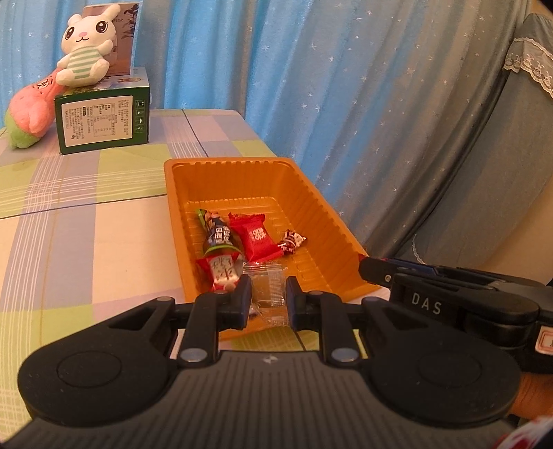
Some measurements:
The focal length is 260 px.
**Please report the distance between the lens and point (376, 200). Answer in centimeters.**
110.4 cm

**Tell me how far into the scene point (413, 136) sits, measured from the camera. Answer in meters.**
0.894 m

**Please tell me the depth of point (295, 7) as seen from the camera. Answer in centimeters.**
59.0 cm

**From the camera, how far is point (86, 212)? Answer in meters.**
0.318 m

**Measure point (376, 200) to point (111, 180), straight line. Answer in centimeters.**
104.4 cm

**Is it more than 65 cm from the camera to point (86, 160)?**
no

